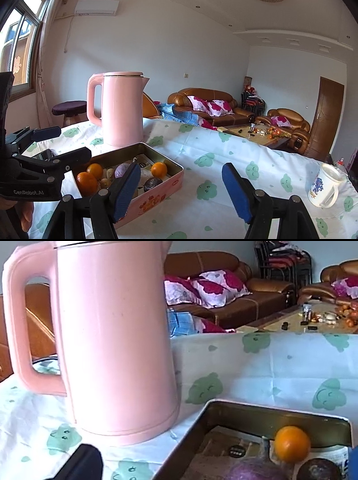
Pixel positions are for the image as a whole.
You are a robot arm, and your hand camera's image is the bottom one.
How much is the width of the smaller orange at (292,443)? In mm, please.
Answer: 37mm
